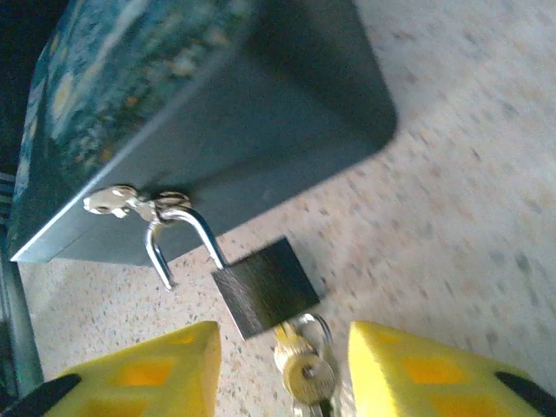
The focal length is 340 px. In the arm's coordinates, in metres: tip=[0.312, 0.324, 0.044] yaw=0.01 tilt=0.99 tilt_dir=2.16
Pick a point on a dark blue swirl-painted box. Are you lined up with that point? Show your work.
Dark blue swirl-painted box: at (217, 113)
Spot straight below the gripper: (348, 334)
Offset right in the picture ~ 0.003 m
Offset up in the picture ~ 0.056 m
Picture right, in the arm's axes = (cos(yaw), sin(yaw)) = (cos(0.01), sin(0.01)) = (1.000, 0.010)
Picture up, in the arm's axes = (-sin(yaw), cos(yaw)) = (-0.010, 1.000)
Move = offset right * picture right + offset up * picture up = 0.003 * (1.000, 0.010) + 0.056 * (-0.010, 1.000) = (0.002, 0.056) m
Target = tip + move = (0.312, 0.324) + (0.002, 0.056) = (0.314, 0.380) m
Length of the move = sqrt(0.002**2 + 0.056**2) = 0.056 m
Lined up (within 0.02 m)? 0.056 >= 0.02, so no
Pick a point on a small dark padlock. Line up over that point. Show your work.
Small dark padlock: at (265, 287)
Spot straight below the gripper: (348, 334)
Offset right in the picture ~ -0.020 m
Offset up in the picture ~ 0.016 m
Picture right, in the arm's axes = (cos(yaw), sin(yaw)) = (cos(0.01), sin(0.01)) = (1.000, 0.010)
Picture up, in the arm's axes = (-sin(yaw), cos(yaw)) = (-0.010, 1.000)
Move = offset right * picture right + offset up * picture up = -0.020 * (1.000, 0.010) + 0.016 * (-0.010, 1.000) = (-0.020, 0.016) m
Target = tip + move = (0.312, 0.324) + (-0.020, 0.016) = (0.292, 0.340) m
Length of the move = sqrt((-0.020)**2 + 0.016**2) = 0.026 m
Already lined up (within 0.02 m)? 0.026 >= 0.02, so no
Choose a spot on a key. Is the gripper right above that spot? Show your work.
Key: at (304, 373)
Spot straight below the gripper: (348, 334)
Offset right in the picture ~ -0.015 m
Offset up in the picture ~ -0.014 m
Picture right, in the arm's axes = (cos(yaw), sin(yaw)) = (cos(0.01), sin(0.01)) = (1.000, 0.010)
Picture up, in the arm's axes = (-sin(yaw), cos(yaw)) = (-0.010, 1.000)
Move = offset right * picture right + offset up * picture up = -0.015 * (1.000, 0.010) + (-0.014) * (-0.010, 1.000) = (-0.015, -0.014) m
Target = tip + move = (0.312, 0.324) + (-0.015, -0.014) = (0.297, 0.310) m
Length of the move = sqrt((-0.015)**2 + (-0.014)**2) = 0.021 m
Lined up (within 0.02 m)? 0.021 >= 0.02, so no
